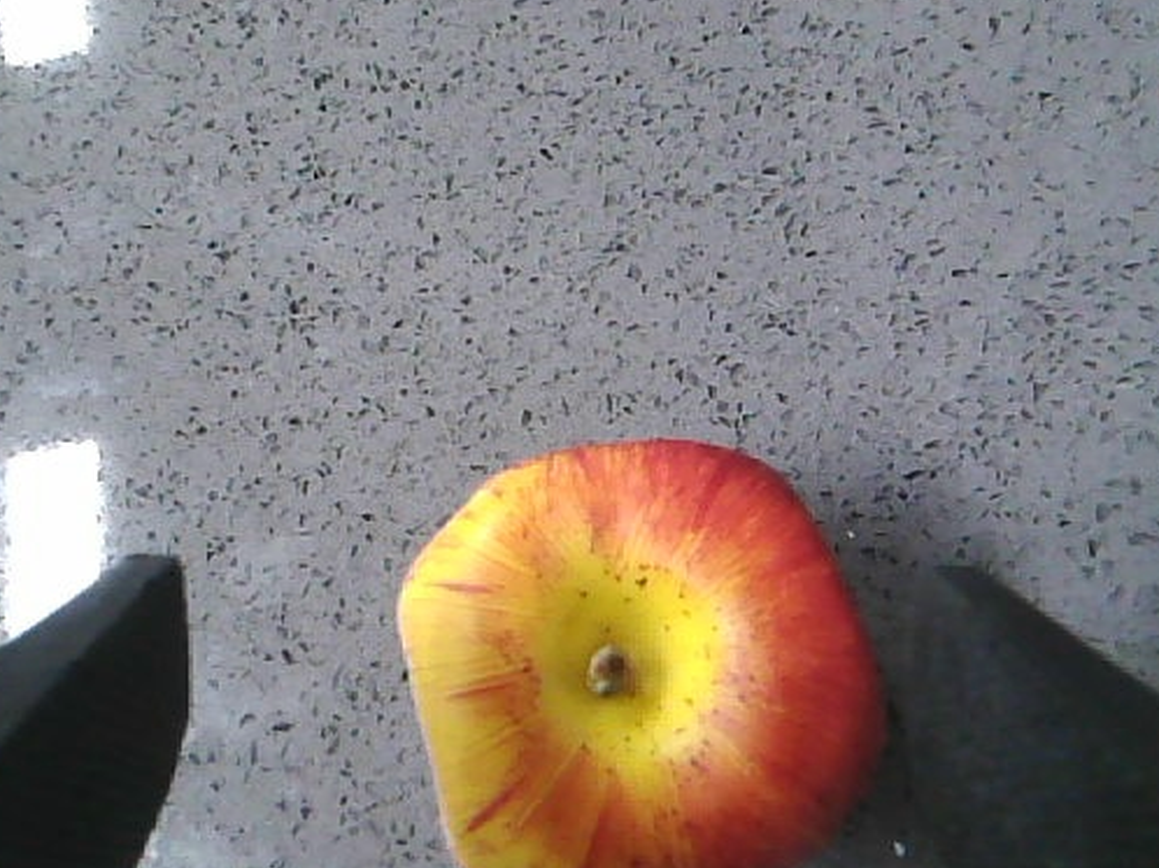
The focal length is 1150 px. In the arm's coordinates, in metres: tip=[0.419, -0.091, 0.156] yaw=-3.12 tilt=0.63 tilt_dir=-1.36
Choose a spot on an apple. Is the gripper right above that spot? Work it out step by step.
Apple: pixel (645, 685)
Spot straight below the gripper: (584, 648)
Offset right in the image: about 0.008 m
Offset up in the image: about -0.004 m
Image right, in the arm's axes = (cos(yaw), sin(yaw)) = (cos(-3.12), sin(-3.12)) = (-1.000, -0.022)
Image up, in the arm's axes = (-sin(yaw), cos(yaw)) = (0.022, -1.000)
Move = offset right * image right + offset up * image up = 0.008 * (-1.000, -0.022) + (-0.004) * (0.022, -1.000) = (-0.008, 0.004) m
New position = tip + move = (0.419, -0.091) + (-0.008, 0.004) = (0.411, -0.087) m
Distance to move = sqrt((-0.008)^2 + 0.004^2) = 0.009 m
Lined up (within 0.02 m)? 0.009 < 0.02, so yes
